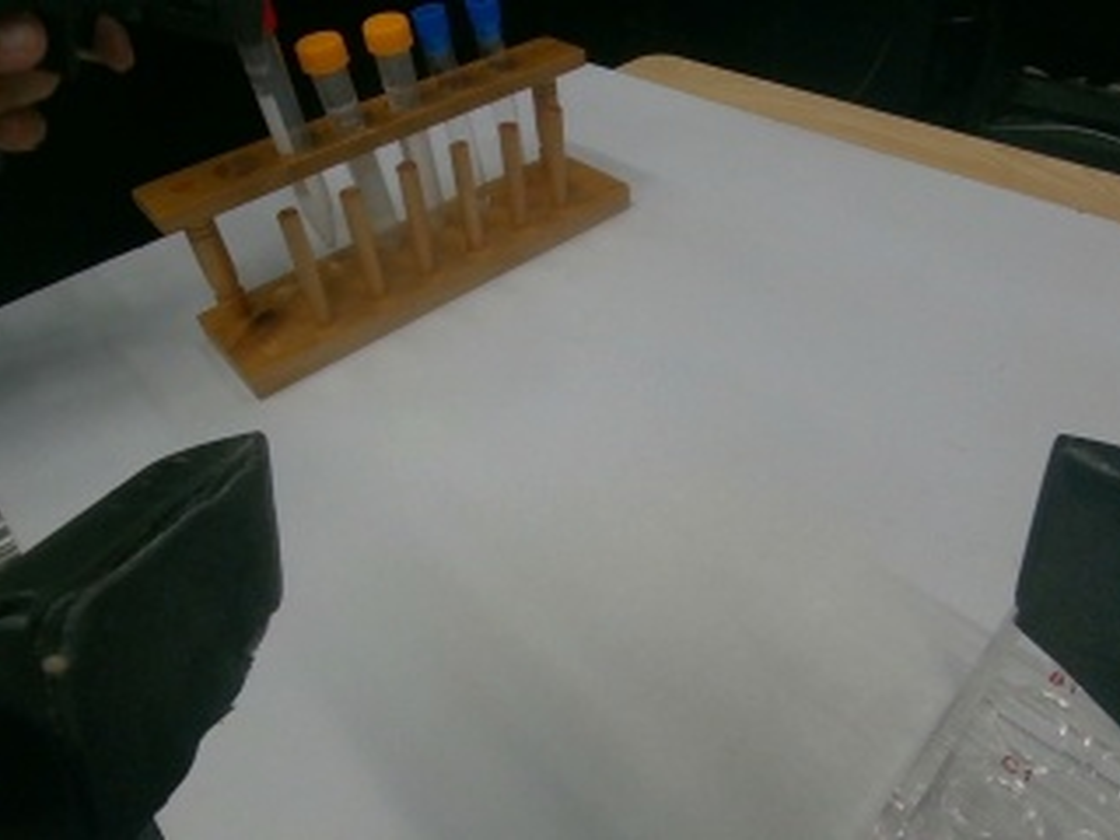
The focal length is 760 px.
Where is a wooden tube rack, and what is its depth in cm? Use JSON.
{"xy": [285, 327], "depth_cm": 37.1}
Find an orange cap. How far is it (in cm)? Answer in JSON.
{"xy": [386, 43], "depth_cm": 34.6}
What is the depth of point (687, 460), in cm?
30.8
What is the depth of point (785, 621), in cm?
25.3
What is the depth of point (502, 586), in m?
0.272
